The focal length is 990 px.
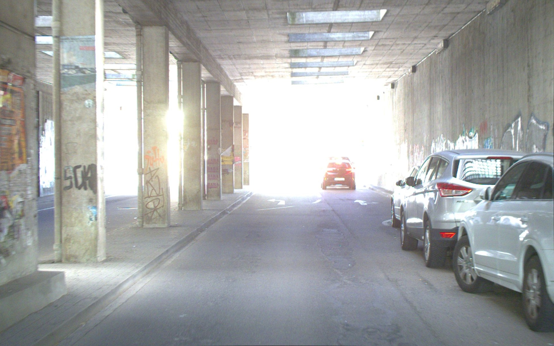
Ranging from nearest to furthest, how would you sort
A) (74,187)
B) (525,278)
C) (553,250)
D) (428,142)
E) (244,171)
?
1. (553,250)
2. (525,278)
3. (74,187)
4. (428,142)
5. (244,171)

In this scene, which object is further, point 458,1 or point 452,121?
point 452,121

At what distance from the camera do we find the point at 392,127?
5102 centimetres

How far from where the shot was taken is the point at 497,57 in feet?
75.7

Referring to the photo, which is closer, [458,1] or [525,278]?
[525,278]

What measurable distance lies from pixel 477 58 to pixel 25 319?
19.1 metres

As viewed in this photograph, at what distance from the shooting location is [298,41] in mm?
28341

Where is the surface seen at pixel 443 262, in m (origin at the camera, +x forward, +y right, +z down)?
(13.69, 2.32, 1.28)

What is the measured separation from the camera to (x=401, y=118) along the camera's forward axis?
1818 inches

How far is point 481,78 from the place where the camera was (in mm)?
25097

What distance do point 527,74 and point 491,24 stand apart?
4102mm

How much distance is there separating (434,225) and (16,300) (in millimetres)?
7414

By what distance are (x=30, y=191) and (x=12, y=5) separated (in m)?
1.78

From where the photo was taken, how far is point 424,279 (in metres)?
12.9

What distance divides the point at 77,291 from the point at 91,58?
3.81 metres

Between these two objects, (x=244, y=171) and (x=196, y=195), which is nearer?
(x=196, y=195)

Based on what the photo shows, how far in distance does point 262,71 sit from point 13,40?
91.9 ft

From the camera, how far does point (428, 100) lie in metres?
35.9

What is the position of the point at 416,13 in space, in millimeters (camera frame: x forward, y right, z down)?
(23188, 3324, -3647)

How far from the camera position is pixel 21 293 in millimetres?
8660

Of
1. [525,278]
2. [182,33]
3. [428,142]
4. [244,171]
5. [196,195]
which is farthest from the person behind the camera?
[244,171]

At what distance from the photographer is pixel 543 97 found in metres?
18.5

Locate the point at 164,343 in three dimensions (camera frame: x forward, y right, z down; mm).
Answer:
(8259, -928, 1444)
